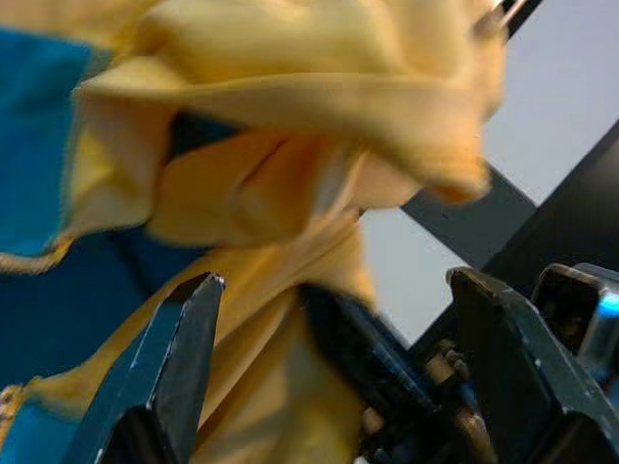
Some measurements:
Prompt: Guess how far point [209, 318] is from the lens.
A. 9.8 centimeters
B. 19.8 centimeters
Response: A. 9.8 centimeters

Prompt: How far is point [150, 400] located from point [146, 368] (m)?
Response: 0.007 meters

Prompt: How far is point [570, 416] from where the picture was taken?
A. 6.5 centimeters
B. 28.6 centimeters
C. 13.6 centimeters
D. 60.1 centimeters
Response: A. 6.5 centimeters

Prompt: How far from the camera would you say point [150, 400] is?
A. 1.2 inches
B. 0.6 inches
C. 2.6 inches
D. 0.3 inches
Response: C. 2.6 inches

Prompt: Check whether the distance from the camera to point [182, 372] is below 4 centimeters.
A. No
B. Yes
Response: A. No

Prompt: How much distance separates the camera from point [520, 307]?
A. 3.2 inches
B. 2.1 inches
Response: A. 3.2 inches

